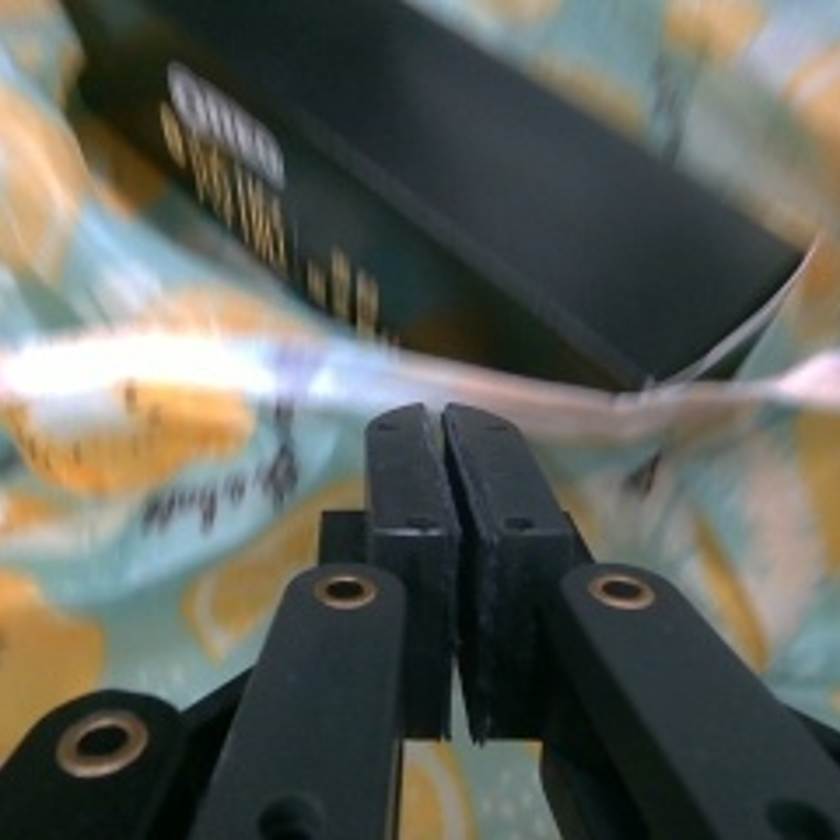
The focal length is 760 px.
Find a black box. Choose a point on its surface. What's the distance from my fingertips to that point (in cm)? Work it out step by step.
Where the fingertips would meet: pixel (429, 478), depth ≈ 11.2 cm
Black box: pixel (460, 218), depth ≈ 12.8 cm
Ahead = object depth − fingertip depth = 12.8 − 11.2 = 1.6 cm
Right of the fingertips ≈ 0.7 cm
Down from the fingertips ≈ -4.2 cm
Straight-line distance = √(ahead² + right² + down²) = √(1.6² + 0.7² + (-4.2)²) = 4.5 cm
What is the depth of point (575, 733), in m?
0.068
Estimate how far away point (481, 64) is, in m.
0.151
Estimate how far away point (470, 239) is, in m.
0.125
